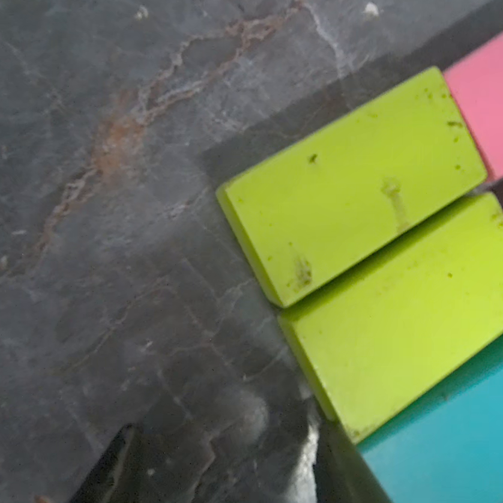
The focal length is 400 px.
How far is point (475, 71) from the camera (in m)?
0.101
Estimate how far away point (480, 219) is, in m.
0.099
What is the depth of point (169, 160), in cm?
10.1
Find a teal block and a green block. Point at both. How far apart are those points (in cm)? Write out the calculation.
Teal block: at (494, 425), depth ≈ 9.8 cm
Green block: at (342, 190), depth ≈ 9.3 cm
Offset across the image ≈ 6.5 cm
Depth offset = 9.8 - 9.3 = 0.5 cm
Distance = √(offset across the image² + depth offset²) = √(6.5² + 0.5²) = 6.5 cm
